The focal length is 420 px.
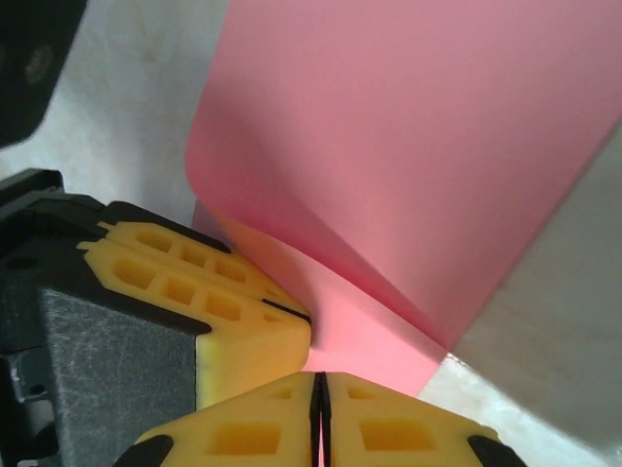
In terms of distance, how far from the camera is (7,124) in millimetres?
100

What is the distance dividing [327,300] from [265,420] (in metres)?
0.056

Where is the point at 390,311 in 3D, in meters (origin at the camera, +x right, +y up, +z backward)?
(0.021, -0.021, -0.110)

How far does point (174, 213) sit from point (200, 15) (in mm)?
73

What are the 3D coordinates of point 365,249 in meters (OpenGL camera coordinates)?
(0.014, -0.004, -0.111)

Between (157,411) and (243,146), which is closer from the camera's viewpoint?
(157,411)

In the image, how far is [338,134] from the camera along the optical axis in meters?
0.108

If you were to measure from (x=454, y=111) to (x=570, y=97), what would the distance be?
22mm

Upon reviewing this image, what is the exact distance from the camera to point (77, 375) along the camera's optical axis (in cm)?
9.4

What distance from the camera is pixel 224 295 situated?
0.377 feet

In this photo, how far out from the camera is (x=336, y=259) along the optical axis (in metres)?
0.118

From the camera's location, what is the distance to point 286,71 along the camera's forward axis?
0.377 ft

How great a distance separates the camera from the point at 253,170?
0.433 feet

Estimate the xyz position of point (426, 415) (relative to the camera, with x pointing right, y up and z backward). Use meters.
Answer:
(0.019, -0.030, -0.069)

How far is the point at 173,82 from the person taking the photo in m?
0.149

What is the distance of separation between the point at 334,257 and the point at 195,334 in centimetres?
4.3

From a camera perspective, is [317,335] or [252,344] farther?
[317,335]

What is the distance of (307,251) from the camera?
12.4 cm

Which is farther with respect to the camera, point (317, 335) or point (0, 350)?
point (317, 335)

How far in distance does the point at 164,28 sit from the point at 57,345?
111 millimetres

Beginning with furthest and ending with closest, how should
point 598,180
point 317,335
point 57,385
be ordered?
1. point 317,335
2. point 57,385
3. point 598,180

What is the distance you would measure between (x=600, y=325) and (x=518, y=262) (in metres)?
0.019

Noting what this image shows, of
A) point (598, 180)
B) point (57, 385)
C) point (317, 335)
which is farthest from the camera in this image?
point (317, 335)
